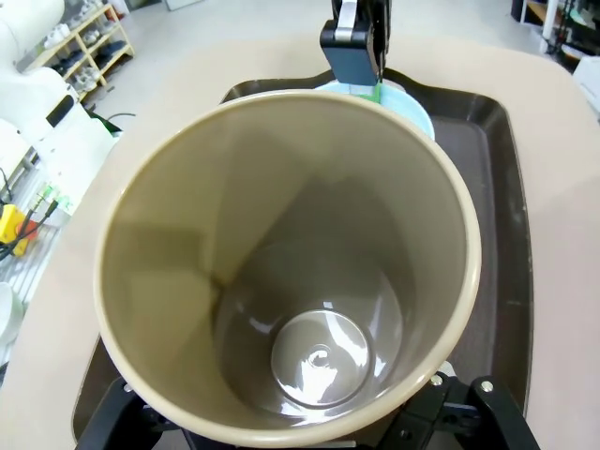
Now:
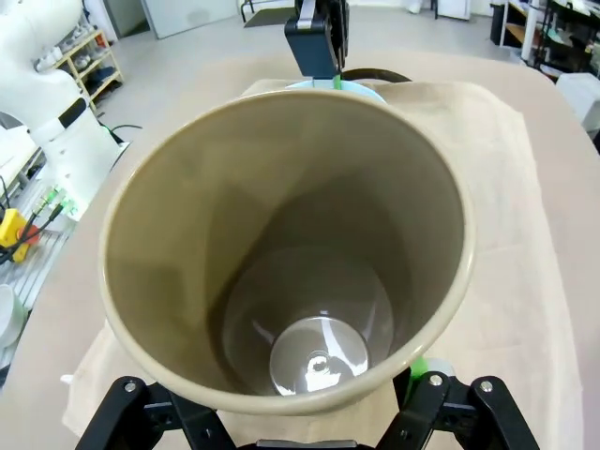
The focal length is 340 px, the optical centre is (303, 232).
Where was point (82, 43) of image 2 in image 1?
[90, 19]
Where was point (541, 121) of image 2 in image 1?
[557, 127]
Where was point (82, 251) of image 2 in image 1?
[64, 265]
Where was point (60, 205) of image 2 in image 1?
[55, 201]
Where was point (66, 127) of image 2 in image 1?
[54, 125]
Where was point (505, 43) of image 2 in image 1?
[526, 20]
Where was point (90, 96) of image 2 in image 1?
[100, 70]
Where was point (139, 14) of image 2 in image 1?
out of view
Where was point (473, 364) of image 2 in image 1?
hidden
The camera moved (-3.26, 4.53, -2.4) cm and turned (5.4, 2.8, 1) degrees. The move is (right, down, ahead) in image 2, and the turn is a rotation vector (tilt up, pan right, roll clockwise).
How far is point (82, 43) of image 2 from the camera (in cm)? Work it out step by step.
Match in image 1: (90, 19)
Lens distortion: too large to triangulate
Depth ≈ 210.7 cm
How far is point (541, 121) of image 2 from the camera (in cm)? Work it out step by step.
Match in image 1: (557, 127)
Lens distortion: too large to triangulate
Depth ≈ 33.3 cm
